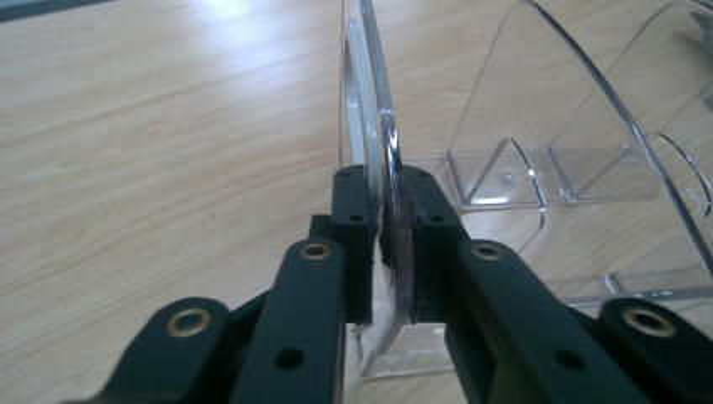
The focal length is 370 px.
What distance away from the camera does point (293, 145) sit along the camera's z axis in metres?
0.268

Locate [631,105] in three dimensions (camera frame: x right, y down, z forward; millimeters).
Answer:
(235, -83, 310)

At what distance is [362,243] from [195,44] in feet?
1.058

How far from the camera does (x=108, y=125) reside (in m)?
0.271

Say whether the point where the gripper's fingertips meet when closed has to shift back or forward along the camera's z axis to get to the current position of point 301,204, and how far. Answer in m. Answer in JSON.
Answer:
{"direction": "forward", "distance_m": 0.133}

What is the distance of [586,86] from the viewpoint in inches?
12.60

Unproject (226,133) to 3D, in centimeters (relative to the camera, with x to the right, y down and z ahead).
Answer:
(-9.7, -5.1, 27.1)

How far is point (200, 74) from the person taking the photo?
30.7 cm

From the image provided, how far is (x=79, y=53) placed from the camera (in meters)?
0.315

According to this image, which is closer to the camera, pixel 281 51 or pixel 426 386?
pixel 426 386

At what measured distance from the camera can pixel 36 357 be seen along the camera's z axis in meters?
0.183

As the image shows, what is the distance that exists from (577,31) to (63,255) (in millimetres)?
477

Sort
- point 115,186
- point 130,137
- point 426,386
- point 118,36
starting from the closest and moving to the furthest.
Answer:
point 426,386 < point 115,186 < point 130,137 < point 118,36

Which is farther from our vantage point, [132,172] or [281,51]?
[281,51]

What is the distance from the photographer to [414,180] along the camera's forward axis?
10.1 centimetres

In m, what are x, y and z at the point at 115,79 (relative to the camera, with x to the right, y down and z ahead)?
(-0.199, -0.101, 0.299)

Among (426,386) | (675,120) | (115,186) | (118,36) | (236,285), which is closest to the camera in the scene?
(426,386)

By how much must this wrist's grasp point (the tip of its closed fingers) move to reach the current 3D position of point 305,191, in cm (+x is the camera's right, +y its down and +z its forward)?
(-3.9, -0.3, 13.8)

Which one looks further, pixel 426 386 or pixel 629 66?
pixel 629 66

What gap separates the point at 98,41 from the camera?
0.325 meters

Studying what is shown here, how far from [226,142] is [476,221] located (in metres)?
0.185

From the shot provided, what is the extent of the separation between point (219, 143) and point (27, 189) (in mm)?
124

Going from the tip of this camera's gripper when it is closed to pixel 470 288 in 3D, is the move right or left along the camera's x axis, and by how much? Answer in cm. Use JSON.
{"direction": "right", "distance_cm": 1.7}

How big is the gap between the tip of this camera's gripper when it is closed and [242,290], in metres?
0.133

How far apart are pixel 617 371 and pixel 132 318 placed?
218mm

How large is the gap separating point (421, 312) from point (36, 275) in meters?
0.231

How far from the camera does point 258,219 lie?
23.3 cm
